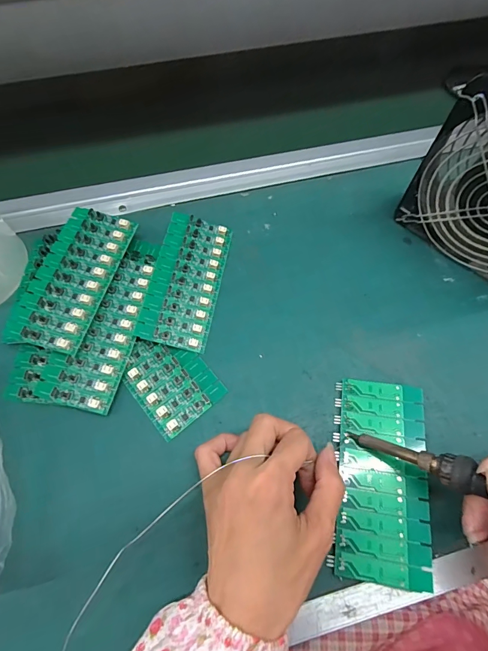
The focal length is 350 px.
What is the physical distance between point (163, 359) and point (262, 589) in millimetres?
181

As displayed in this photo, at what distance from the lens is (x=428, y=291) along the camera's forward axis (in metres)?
0.34

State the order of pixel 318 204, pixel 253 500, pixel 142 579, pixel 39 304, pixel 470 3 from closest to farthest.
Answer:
1. pixel 253 500
2. pixel 142 579
3. pixel 39 304
4. pixel 318 204
5. pixel 470 3

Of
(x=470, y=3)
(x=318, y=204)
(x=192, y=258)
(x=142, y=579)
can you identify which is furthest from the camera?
(x=470, y=3)

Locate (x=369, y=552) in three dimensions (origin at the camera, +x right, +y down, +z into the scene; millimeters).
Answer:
(87, 157, 242)

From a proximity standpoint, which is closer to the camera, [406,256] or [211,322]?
[211,322]

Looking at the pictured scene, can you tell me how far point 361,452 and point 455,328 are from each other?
0.499 ft

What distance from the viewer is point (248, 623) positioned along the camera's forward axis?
0.18m

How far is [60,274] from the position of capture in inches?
12.20

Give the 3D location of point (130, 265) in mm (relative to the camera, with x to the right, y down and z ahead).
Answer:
(-107, -57, 331)

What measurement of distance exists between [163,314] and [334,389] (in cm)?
16.2

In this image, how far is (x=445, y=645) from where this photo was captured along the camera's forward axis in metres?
0.33

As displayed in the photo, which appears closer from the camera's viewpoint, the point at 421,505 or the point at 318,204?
the point at 421,505

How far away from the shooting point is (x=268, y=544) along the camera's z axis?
0.633ft

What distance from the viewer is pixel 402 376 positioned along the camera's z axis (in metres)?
0.30

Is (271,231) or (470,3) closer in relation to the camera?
(271,231)

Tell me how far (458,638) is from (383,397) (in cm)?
26.6

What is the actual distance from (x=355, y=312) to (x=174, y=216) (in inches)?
7.97

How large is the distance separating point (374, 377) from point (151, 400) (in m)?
0.19

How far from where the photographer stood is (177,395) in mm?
293

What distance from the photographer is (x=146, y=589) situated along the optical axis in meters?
0.24

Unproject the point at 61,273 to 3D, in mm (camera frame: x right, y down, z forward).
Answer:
(-162, -46, 310)

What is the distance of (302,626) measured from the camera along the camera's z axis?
228 mm
